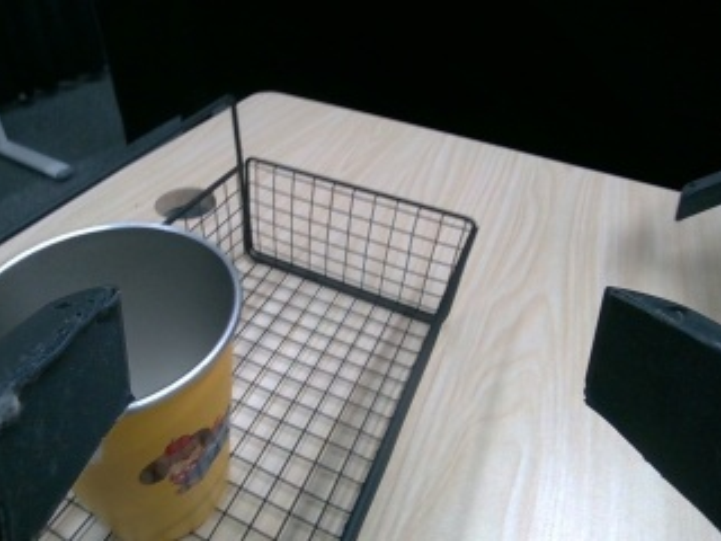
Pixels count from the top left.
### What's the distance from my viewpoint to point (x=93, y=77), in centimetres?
224.7 centimetres.

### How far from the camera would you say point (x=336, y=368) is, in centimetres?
Depth: 28.1 centimetres.

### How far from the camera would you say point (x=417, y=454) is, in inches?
Maybe 9.7 inches.

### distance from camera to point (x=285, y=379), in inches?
Estimated at 10.6 inches.

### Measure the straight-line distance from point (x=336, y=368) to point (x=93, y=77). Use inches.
100.3 inches or so.

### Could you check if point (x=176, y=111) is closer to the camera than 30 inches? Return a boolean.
false

